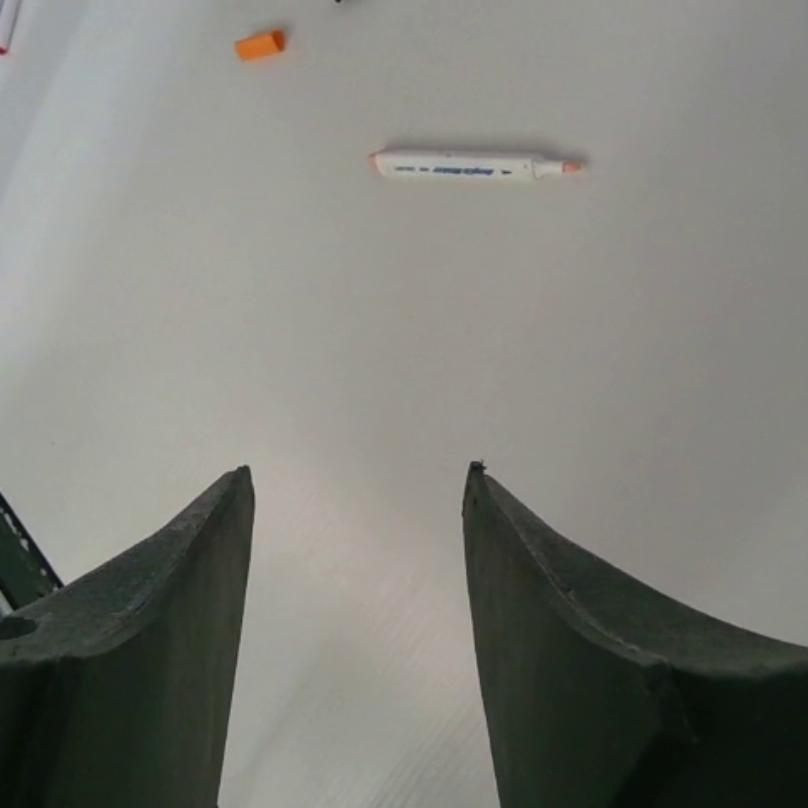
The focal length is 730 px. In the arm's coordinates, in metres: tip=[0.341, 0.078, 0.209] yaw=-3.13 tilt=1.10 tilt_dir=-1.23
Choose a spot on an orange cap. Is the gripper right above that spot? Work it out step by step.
Orange cap: pixel (258, 46)
Going straight down, the gripper lands at: (599, 485)
Error right in the picture ≈ -0.187 m
Error up in the picture ≈ 0.261 m
Picture right, in the arm's axes = (cos(yaw), sin(yaw)) = (cos(-3.13), sin(-3.13)) = (-1.000, -0.012)
Picture up, in the arm's axes = (-sin(yaw), cos(yaw)) = (0.012, -1.000)
Move = error right · picture right + error up · picture up = -0.187 · (-1.000, -0.012) + 0.261 · (0.012, -1.000) = (0.190, -0.259) m
New position = tip + move = (0.341, 0.078) + (0.190, -0.259) = (0.531, -0.181) m
Distance to move = √(0.190² + (-0.259)²) = 0.321 m
Lined up (within 0.02 m)? 0.321 ≥ 0.02, so no
